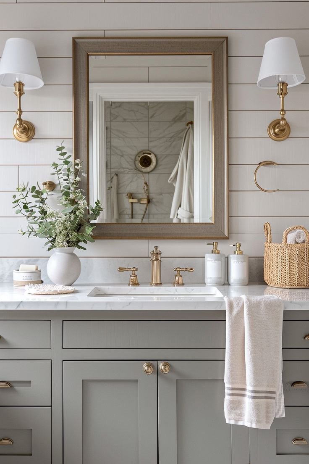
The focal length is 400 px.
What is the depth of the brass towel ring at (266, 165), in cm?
193.8
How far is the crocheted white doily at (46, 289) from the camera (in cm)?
156.9
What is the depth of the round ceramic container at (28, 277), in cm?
173.2
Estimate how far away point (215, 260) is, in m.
1.826
